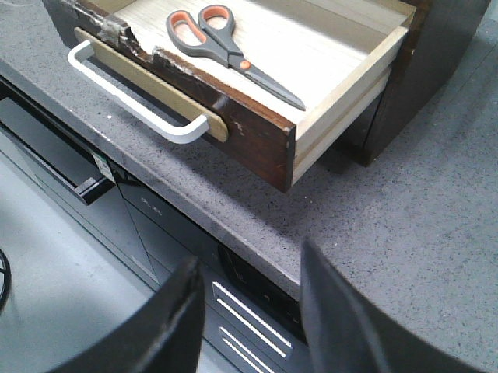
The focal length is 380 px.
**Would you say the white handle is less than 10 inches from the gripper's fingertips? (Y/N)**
Y.

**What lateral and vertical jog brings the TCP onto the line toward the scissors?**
1.3 inches left; 2.3 inches up.

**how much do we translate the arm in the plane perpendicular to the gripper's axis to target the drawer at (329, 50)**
3.2 inches right; 2.2 inches up.

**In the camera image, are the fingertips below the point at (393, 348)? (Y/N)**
N.

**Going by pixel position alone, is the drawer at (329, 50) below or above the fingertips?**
Above.

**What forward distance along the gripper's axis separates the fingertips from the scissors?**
Approx. 12.6 inches.

